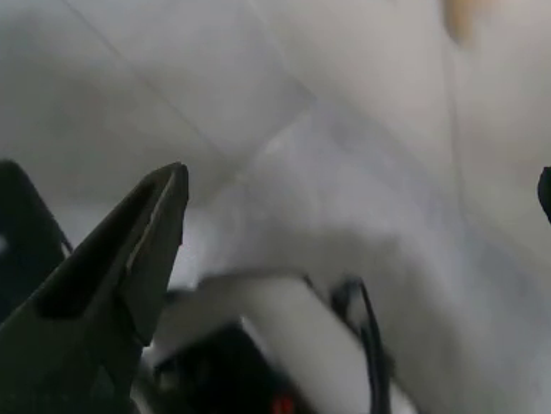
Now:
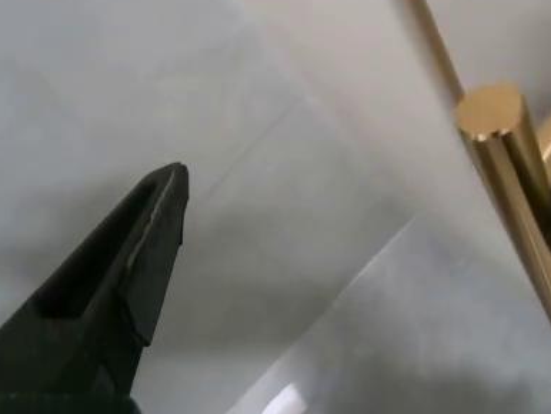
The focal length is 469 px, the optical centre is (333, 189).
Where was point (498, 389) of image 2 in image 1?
[374, 239]
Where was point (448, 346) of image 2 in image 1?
[337, 208]
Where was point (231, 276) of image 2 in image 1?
[143, 135]
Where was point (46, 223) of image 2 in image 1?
out of view
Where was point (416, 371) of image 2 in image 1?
[308, 229]
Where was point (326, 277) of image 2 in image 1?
[233, 149]
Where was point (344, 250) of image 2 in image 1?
[252, 125]
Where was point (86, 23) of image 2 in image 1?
out of view
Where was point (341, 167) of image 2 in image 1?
[255, 42]
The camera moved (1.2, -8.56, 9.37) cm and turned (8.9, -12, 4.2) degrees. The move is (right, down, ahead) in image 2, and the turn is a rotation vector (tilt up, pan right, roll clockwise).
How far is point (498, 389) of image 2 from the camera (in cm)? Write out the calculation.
Match in image 1: (374, 239)
Lens distortion: small
With the camera's turn undone = (374, 239) rotated by (-8.9, 12, -4.2) degrees = (486, 311)
Shift in y = 311 - 389 = -78 px
Pixels from centre = 311 - 189 = 122 px
Depth = (focal length * move down - pixels from centre * move ahead) / shift = (469 * (-8.56) - 122 * 9.37) / (-78) = (-4014.64 - 1143.14) / (-78) = -5157.78 / (-78) = 66.1 cm
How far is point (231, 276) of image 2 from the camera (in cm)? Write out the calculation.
Match in image 1: (143, 135)
Lens distortion: small
With the camera's turn undone = (143, 135) rotated by (-8.9, 12, -4.2) degrees = (250, 219)
Shift in y = 219 - 276 = -57 px
Pixels from centre = 219 - 189 = 30 px
Depth = (focal length * move down - pixels from centre * move ahead) / shift = (469 * (-8.56) - 30 * 9.37) / (-57) = (-4014.64 - 281.1) / (-57) = -4295.74 / (-57) = 75.4 cm
